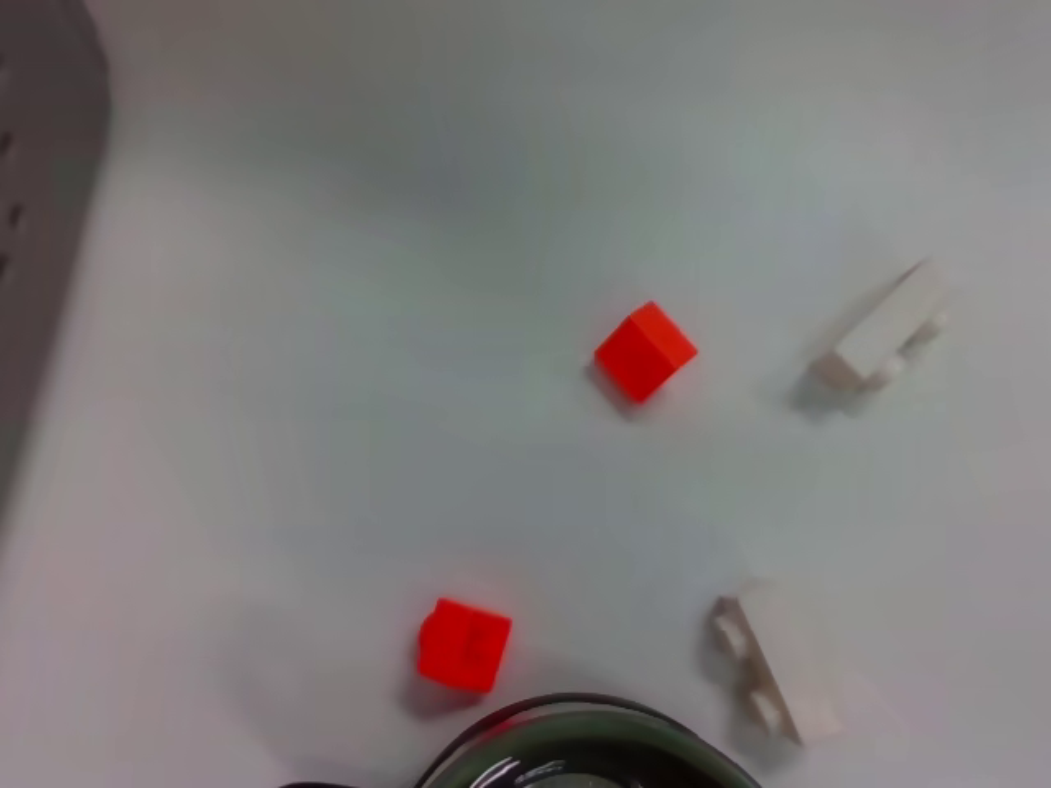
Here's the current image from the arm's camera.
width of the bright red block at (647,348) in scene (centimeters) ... 1.8
